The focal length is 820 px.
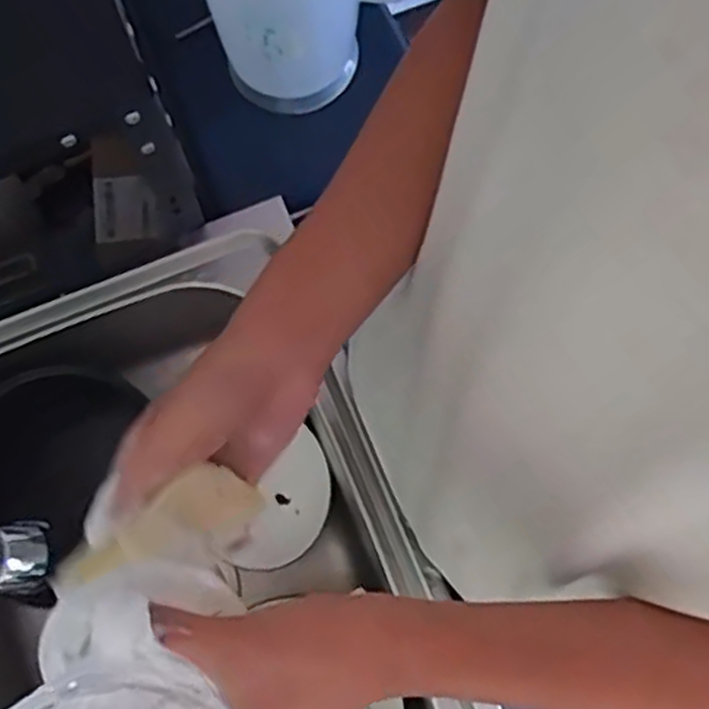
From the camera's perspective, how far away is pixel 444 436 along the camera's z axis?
0.455 m

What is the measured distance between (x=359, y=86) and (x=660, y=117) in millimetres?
638

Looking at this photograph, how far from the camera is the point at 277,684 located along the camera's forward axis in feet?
1.127

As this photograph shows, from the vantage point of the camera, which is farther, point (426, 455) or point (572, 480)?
point (426, 455)

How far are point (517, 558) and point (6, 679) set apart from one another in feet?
1.743

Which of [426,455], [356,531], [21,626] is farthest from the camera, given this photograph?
[356,531]

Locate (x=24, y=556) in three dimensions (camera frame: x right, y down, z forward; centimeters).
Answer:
(-22.5, 13.6, 54.3)

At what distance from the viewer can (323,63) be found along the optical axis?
796 millimetres

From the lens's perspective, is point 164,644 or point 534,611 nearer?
point 164,644

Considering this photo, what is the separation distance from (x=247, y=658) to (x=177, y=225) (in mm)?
893

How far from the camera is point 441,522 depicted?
0.498m

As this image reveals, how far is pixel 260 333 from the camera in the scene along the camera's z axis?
0.422m

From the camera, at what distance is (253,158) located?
2.719 ft

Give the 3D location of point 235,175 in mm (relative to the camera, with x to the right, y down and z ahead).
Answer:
(-122, -181, 819)

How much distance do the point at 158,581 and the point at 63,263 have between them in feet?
3.193

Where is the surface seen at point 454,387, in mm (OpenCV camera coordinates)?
(50, 17, 427)

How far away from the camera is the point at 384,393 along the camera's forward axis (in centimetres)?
52.4

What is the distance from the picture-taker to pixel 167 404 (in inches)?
16.16

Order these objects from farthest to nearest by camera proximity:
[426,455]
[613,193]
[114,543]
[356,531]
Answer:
[356,531] → [426,455] → [114,543] → [613,193]

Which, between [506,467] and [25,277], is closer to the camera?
[506,467]

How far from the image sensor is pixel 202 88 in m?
0.855

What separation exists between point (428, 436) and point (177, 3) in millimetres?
621

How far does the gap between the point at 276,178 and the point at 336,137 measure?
7.8 cm
